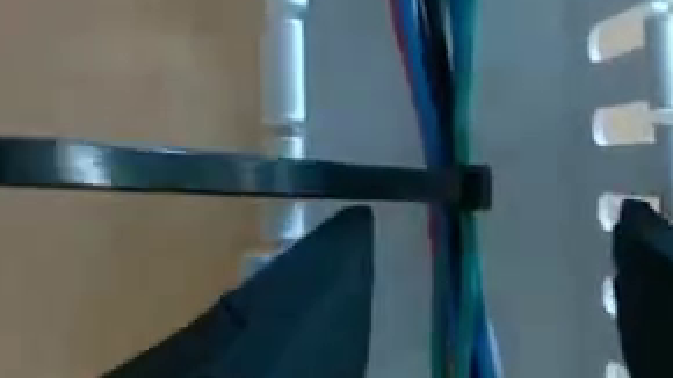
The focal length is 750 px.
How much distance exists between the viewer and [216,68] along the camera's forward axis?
13.9 cm

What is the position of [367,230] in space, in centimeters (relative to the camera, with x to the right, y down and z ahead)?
(0.4, 0.5, 9.7)

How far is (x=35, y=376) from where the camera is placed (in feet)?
0.452

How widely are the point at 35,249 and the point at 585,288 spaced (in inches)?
3.78

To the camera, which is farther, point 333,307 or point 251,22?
point 251,22

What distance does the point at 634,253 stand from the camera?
9.3 cm

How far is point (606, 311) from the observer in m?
0.133

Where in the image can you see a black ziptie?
(52, 168)

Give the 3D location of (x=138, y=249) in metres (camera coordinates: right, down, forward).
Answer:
(-0.033, 0.010, 0.136)

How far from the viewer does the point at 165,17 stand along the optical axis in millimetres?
139

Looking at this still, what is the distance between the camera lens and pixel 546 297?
5.44 inches

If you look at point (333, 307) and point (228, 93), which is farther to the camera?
point (228, 93)

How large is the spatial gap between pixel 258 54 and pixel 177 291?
0.044m

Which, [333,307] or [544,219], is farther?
[544,219]

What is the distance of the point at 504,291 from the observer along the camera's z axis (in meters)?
0.141

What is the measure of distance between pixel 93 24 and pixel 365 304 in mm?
77

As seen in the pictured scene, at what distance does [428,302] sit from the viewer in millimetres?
138
